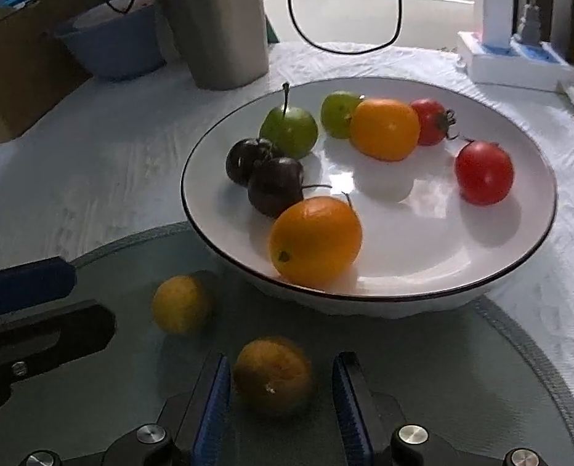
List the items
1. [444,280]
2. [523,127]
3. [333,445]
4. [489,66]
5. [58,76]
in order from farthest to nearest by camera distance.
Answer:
[58,76] → [489,66] → [523,127] → [444,280] → [333,445]

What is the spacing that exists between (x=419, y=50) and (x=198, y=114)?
8.89 inches

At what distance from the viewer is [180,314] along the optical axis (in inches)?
5.34

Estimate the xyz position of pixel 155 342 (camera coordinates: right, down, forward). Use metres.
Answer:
(-0.055, 0.045, 0.148)

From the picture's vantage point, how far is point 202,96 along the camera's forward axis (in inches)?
12.25

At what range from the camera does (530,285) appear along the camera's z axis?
0.140 meters

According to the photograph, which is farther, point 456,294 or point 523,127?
point 523,127

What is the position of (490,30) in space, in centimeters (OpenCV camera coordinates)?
(17.4, -17.8, 26.0)

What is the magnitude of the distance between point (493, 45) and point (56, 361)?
0.367 meters

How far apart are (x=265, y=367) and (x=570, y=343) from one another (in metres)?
0.123

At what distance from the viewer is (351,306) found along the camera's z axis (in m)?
0.115

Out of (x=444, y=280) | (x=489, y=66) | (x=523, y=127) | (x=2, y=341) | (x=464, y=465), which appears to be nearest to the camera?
(x=464, y=465)

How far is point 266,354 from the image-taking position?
111 millimetres

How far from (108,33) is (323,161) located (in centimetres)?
27.4

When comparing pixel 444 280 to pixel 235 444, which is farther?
pixel 444 280

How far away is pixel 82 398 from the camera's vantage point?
13.2 centimetres

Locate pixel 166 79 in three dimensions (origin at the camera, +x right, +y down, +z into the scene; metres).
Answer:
(-0.123, -0.160, 0.356)

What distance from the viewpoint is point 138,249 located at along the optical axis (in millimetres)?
189

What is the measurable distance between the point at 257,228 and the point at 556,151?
20.0cm

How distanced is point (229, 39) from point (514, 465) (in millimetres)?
319

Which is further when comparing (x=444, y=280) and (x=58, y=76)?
(x=58, y=76)

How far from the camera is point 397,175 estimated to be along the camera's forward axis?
192mm

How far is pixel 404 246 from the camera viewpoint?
0.158 meters
